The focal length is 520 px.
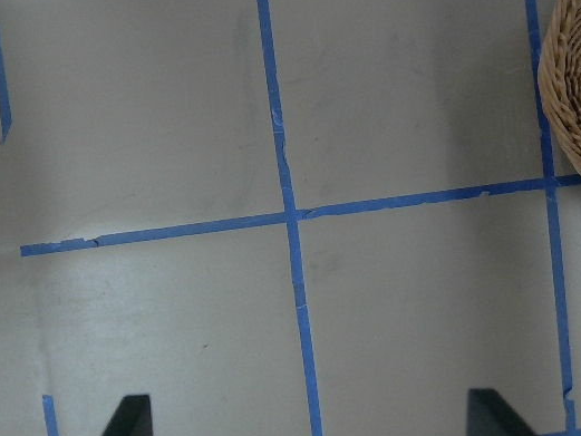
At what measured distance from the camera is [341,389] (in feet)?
1.59

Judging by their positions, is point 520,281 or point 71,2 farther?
point 520,281

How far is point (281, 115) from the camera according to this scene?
0.47 m

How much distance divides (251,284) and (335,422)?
5.93 inches

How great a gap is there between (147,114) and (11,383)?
0.28 m

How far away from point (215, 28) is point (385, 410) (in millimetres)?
383

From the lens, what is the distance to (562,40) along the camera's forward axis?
404mm

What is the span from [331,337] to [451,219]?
15.3 centimetres

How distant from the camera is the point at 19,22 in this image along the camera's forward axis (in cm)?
45.3

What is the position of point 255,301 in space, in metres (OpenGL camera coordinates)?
(-0.032, -0.077, -0.477)

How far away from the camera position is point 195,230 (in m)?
0.47

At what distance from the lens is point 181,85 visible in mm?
462

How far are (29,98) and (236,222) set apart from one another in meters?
0.22

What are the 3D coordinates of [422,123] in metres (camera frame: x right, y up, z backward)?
(0.118, 0.085, -0.472)

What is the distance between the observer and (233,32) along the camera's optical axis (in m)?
0.46

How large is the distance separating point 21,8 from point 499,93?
43.4cm

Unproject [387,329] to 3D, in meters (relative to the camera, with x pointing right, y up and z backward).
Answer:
(0.089, -0.103, -0.483)

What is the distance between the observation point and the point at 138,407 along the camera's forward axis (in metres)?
0.13

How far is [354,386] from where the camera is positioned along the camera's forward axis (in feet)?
1.59
